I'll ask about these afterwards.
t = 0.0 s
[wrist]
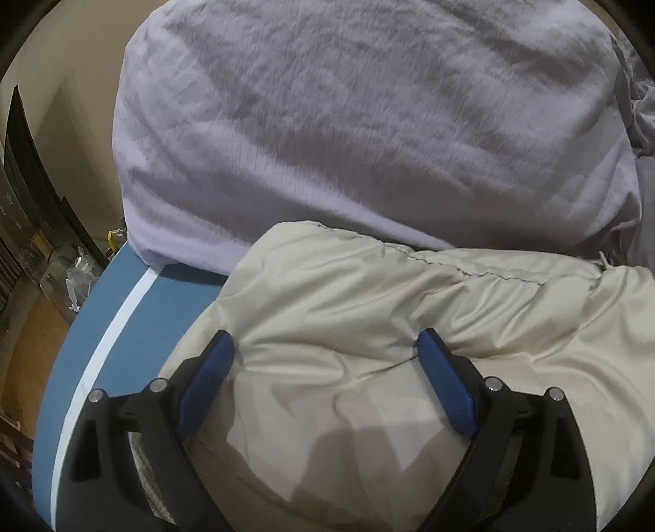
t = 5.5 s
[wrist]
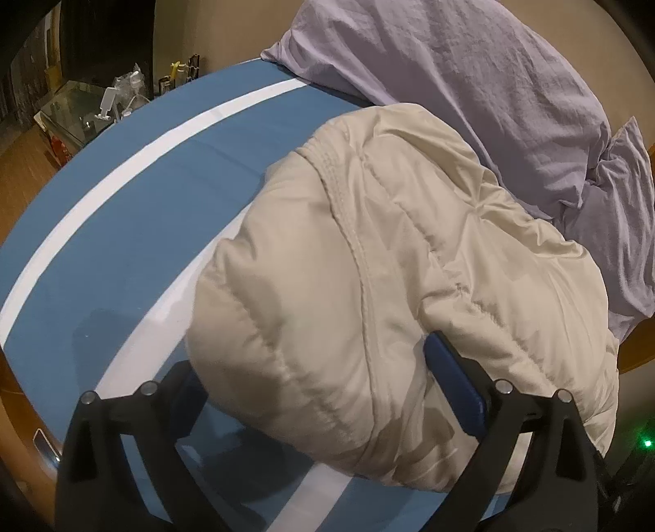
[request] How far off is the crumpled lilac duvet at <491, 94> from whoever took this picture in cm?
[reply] 23.5cm
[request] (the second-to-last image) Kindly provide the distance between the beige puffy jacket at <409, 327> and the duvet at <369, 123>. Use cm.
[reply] 11.1cm
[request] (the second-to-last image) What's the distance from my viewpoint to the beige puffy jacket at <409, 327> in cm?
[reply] 11.3cm
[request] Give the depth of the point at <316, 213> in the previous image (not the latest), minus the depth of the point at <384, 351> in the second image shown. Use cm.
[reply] 5.8cm
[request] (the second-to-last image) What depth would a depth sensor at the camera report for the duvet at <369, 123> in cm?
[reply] 12.3cm
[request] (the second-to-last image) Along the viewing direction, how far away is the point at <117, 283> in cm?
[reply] 23.5cm
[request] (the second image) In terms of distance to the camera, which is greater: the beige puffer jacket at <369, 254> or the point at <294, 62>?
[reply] the point at <294, 62>
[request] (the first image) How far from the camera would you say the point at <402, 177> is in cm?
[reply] 13.6cm
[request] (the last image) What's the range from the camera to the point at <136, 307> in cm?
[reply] 12.2cm
